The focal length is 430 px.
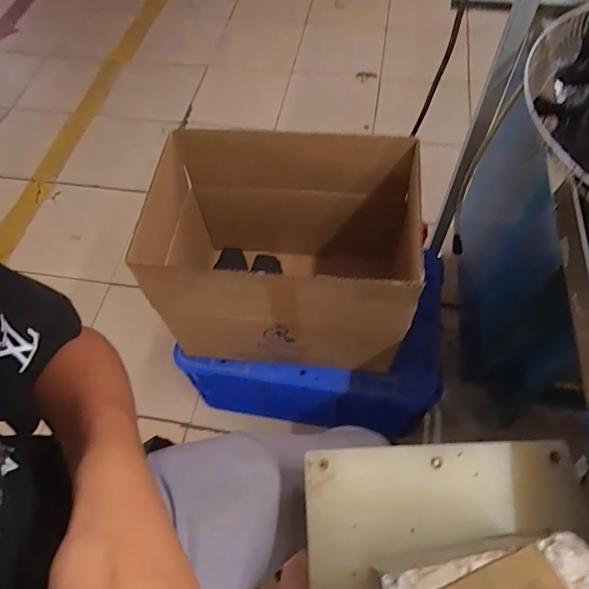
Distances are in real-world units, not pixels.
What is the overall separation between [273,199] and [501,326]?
2.172ft

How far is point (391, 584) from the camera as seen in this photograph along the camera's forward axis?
0.300 metres

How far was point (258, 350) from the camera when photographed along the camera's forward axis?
33.58 inches

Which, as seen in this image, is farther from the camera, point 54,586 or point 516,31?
point 516,31

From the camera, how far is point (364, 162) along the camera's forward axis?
785 millimetres

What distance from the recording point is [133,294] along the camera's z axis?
1.423 m

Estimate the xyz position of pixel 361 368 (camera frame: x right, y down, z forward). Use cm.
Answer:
(13.8, 15.3, 88.7)

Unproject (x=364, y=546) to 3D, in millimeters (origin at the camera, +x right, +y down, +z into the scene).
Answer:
(71, 255, 435)

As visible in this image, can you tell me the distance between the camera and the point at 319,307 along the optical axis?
673mm

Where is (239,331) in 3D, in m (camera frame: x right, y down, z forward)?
(-0.100, 0.068, 0.786)

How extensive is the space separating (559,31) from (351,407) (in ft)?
2.404

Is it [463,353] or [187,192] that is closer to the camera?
[187,192]

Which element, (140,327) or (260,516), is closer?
(260,516)

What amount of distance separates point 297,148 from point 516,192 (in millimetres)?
609

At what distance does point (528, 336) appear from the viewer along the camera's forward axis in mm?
1030

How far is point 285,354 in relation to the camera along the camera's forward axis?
2.848 ft

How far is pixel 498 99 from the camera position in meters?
0.737

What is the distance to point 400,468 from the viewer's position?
46.5 cm

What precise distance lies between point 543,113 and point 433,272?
566mm

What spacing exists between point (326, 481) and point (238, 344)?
0.415 m

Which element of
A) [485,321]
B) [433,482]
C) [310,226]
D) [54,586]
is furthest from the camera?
[485,321]

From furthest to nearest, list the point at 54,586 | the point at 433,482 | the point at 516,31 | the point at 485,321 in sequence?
1. the point at 485,321
2. the point at 516,31
3. the point at 433,482
4. the point at 54,586

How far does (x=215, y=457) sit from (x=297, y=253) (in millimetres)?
608
